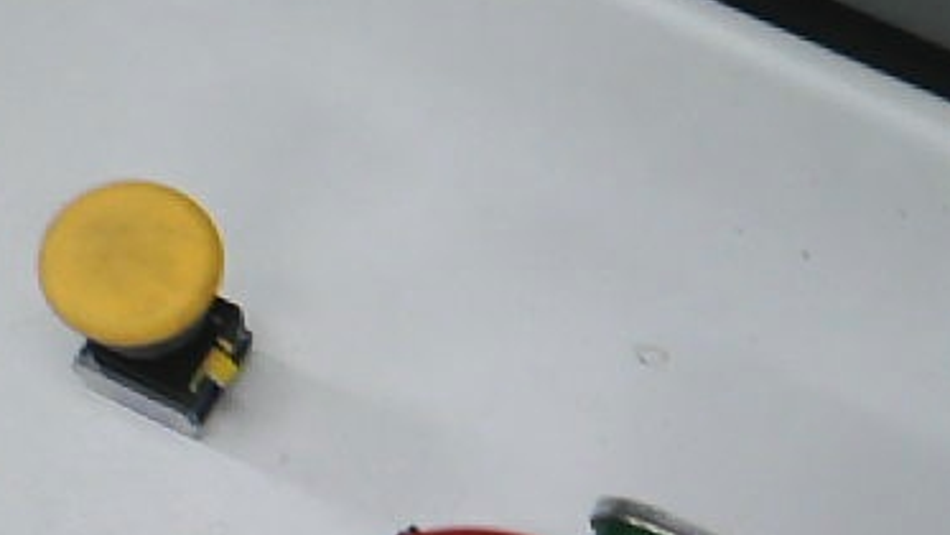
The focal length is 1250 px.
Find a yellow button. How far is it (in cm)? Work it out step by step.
Position in the image: (133, 256)
Edges: (39, 264), (222, 264)
Apparent size = 222 - 39 = 183 px
True size ≈ 3.8 cm
Depth = focal length × true size / apparent size = 1250 × 3.8 / 183 = 26.0 cm
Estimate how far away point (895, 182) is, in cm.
37.0
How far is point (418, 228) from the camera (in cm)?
35.4
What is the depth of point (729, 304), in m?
0.354
